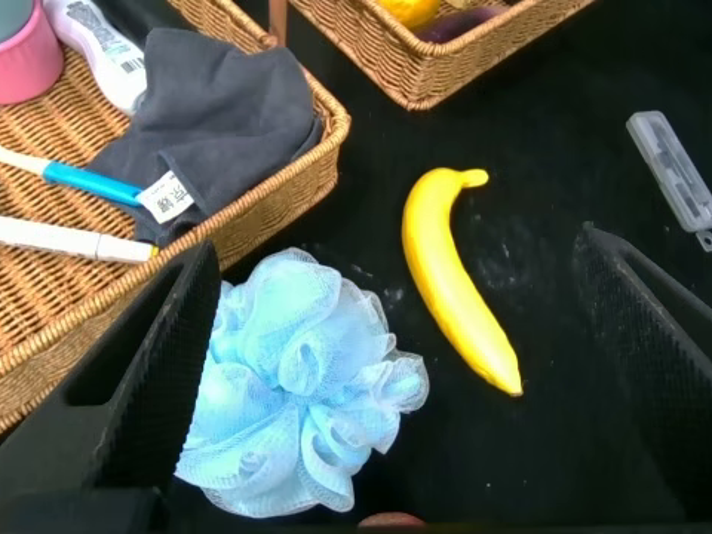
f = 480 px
Q: Which is the closer of the two, the spot at (407,330) or the spot at (109,295)?
A: The spot at (109,295)
Q: distance from camera to the spot at (423,383)? A rough figure will do.
A: About 0.26 m
Q: Tell me how far it is between the spot at (423,383) and the spot at (244,331). A rough figure will do.
A: About 0.10 m
Q: Give me the difference in range between the spot at (619,186) and the spot at (341,362), the first being farther. A rough figure will do.
A: About 0.20 m
Q: Quick one: depth of the spot at (643,232)? A rough figure will do.
A: About 0.42 m
